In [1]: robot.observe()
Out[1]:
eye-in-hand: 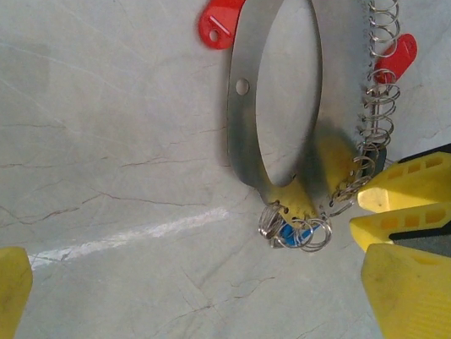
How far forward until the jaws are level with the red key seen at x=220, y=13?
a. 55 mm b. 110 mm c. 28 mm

b. 110 mm

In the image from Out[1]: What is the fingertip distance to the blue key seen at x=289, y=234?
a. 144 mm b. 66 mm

a. 144 mm

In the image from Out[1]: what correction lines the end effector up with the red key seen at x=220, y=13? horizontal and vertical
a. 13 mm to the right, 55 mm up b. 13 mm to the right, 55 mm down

a. 13 mm to the right, 55 mm up

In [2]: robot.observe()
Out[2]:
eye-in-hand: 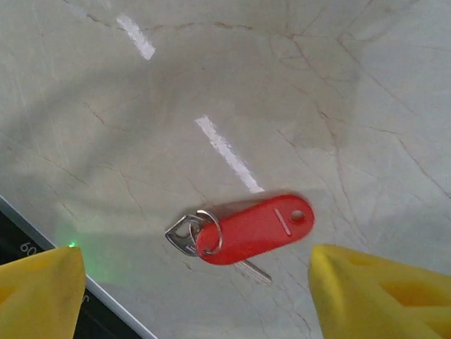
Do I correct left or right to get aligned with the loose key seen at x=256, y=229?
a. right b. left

a. right

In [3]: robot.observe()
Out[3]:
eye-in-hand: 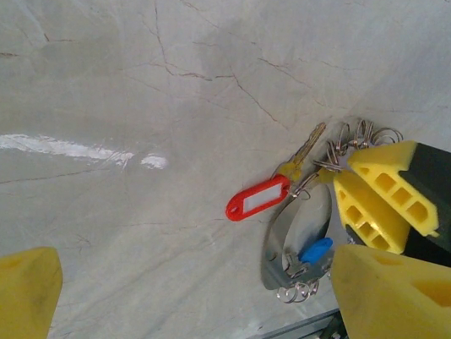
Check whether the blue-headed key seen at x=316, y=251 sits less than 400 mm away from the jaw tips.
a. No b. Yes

b. Yes

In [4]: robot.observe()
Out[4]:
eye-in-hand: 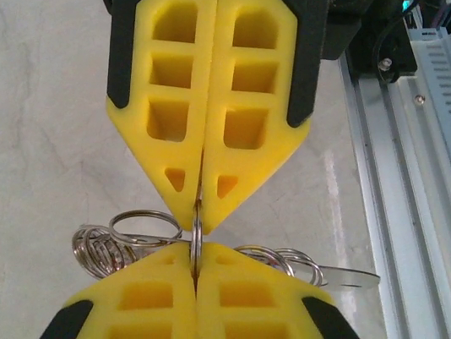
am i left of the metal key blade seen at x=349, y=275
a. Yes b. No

a. Yes

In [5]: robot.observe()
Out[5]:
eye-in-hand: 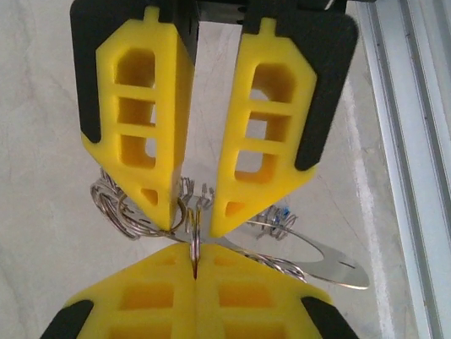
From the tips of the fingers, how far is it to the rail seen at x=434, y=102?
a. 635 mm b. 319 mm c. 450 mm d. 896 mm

b. 319 mm

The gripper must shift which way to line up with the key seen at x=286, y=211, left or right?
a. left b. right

b. right

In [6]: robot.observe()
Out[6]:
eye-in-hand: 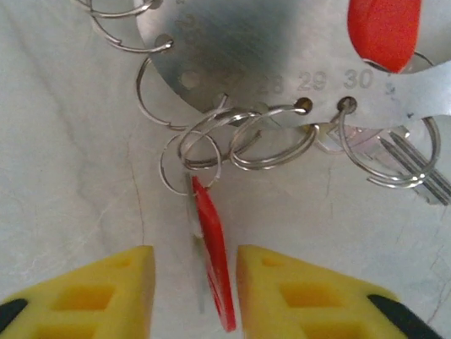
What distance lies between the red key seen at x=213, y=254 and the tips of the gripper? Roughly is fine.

11 mm

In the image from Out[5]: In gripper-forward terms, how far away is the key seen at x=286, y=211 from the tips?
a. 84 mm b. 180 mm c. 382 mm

b. 180 mm

